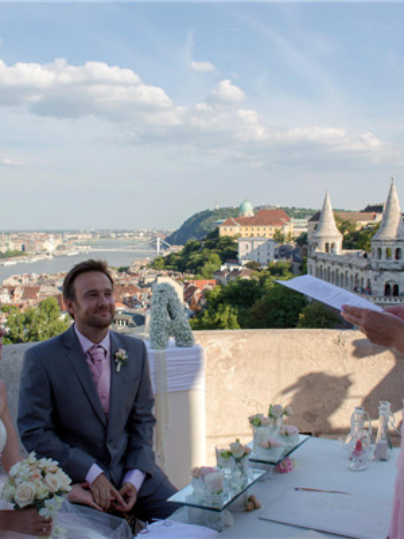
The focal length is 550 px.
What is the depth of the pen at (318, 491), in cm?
185.0
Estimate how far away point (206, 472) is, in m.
1.681
